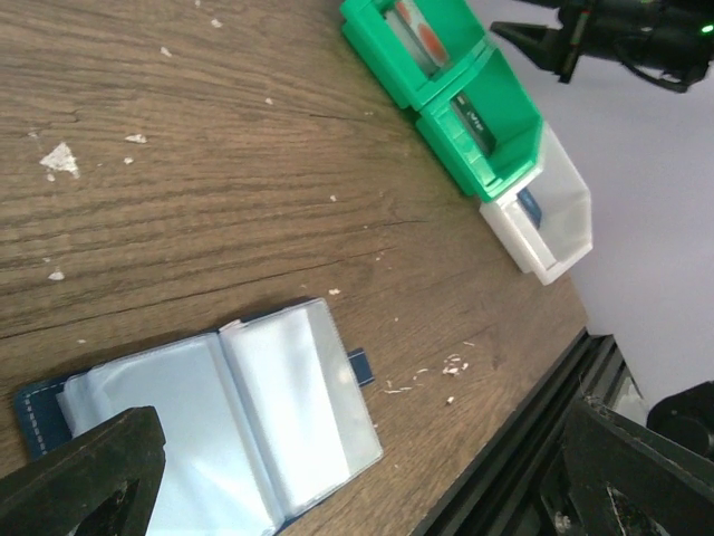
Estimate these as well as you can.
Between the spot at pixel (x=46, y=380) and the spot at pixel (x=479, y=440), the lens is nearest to the spot at pixel (x=46, y=380).
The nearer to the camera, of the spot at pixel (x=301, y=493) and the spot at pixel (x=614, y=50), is the spot at pixel (x=301, y=493).
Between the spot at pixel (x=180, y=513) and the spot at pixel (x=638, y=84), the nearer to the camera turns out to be the spot at pixel (x=180, y=513).
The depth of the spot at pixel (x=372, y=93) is 17 in.
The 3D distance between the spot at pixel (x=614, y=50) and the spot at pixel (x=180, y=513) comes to 20 in.
